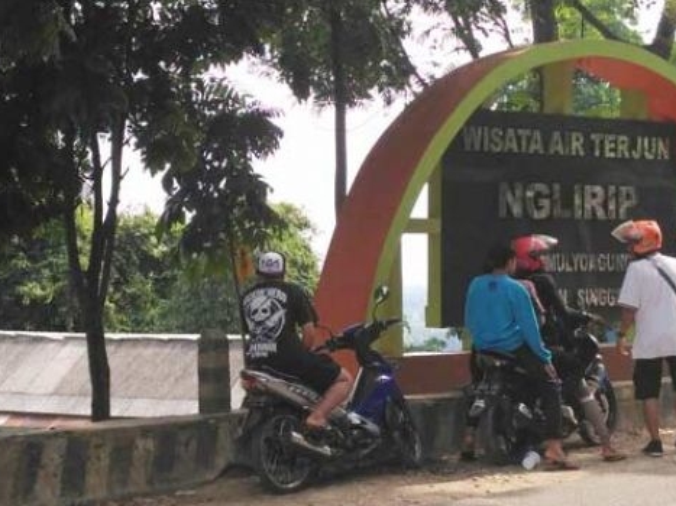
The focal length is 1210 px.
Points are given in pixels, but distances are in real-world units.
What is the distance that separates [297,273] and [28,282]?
20.4 feet

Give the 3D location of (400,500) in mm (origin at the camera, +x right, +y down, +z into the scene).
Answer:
(393, 1570, 7662)

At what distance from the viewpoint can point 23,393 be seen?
2182 centimetres

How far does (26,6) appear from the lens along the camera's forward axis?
622cm

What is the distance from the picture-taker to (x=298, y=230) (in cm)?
2892

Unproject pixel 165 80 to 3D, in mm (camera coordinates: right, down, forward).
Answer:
(-1132, -1137, 7918)

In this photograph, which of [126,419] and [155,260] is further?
[155,260]

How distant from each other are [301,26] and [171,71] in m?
2.77

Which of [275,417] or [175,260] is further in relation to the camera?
[175,260]

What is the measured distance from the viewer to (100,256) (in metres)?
9.17

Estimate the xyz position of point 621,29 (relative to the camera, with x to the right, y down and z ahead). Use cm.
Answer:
(497, -392, 2133)

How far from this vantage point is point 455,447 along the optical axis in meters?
9.53

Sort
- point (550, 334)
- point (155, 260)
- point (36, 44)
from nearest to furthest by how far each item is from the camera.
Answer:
point (36, 44) < point (550, 334) < point (155, 260)

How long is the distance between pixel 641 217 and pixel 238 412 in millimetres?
5307

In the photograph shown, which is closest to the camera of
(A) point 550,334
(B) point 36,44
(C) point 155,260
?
(B) point 36,44

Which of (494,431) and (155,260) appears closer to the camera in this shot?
(494,431)

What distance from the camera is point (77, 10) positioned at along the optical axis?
7.92 metres

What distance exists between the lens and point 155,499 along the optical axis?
309 inches

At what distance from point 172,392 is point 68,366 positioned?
9.19 feet

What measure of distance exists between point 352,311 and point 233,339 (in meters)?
10.7

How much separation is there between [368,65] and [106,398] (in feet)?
14.7

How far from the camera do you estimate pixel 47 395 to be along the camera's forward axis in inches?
836

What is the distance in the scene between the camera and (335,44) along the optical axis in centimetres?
1143
